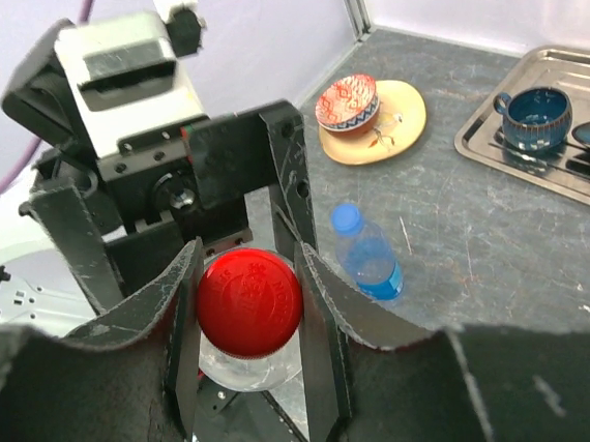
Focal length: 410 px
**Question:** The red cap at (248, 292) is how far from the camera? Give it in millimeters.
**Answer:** 115 millimeters

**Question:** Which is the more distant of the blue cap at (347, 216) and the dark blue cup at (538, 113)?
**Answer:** The dark blue cup

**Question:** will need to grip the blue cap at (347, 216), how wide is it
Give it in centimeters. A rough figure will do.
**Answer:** 3 centimeters

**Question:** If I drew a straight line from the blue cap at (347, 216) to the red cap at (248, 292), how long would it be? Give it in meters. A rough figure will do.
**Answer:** 0.33 meters

